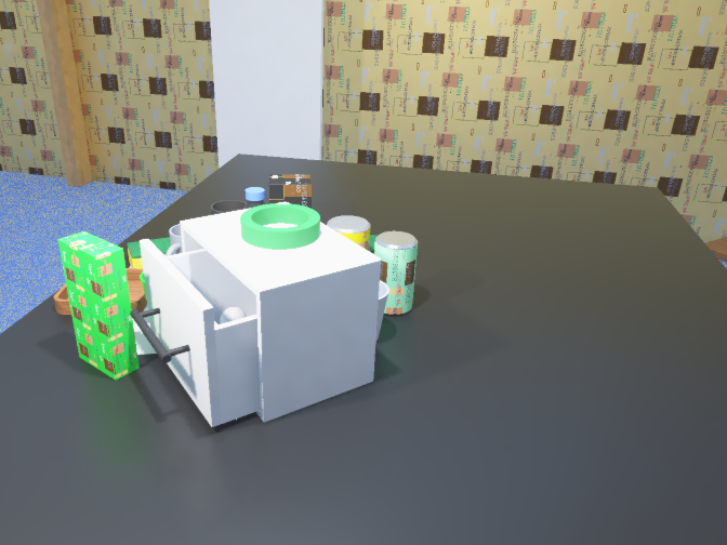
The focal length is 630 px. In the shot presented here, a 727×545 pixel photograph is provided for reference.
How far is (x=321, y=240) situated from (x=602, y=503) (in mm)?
439

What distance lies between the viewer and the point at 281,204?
85.5cm

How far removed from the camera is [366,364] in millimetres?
818

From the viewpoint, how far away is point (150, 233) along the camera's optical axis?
1.26 m

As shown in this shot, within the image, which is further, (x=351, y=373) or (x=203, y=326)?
(x=351, y=373)

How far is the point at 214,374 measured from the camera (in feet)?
2.29

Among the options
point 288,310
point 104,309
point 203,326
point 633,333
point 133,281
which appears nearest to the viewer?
point 203,326

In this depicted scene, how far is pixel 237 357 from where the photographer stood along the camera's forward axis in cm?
70.9

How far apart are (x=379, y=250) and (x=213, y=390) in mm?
364

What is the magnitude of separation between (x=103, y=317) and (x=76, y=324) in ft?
0.27

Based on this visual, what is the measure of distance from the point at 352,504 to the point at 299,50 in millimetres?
2007

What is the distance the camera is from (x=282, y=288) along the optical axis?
0.69 meters

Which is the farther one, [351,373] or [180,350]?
[351,373]

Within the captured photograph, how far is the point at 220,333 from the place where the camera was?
0.68 metres

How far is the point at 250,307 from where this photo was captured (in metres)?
0.95

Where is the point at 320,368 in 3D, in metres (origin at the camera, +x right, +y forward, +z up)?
(-0.053, 0.772, -0.118)

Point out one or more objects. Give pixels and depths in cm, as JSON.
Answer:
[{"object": "can", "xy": [397, 269], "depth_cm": 96.1}, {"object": "box", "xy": [100, 303], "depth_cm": 76.7}]

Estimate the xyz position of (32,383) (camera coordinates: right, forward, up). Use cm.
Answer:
(-43.0, 79.8, -14.4)
